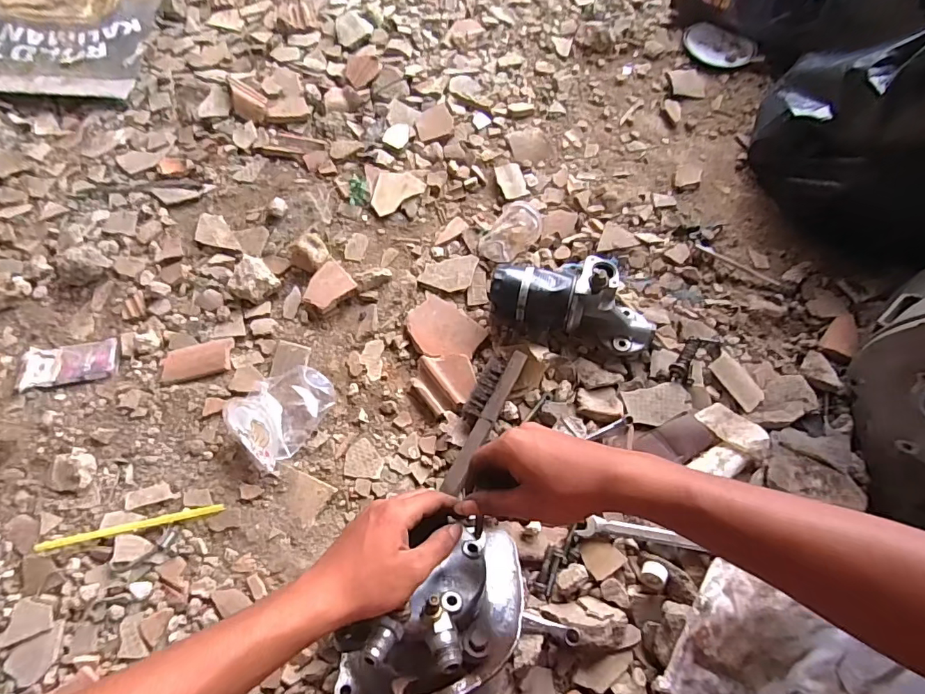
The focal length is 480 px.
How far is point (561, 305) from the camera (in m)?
0.622
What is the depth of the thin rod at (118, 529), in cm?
56.2
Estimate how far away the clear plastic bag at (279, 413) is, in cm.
61.4
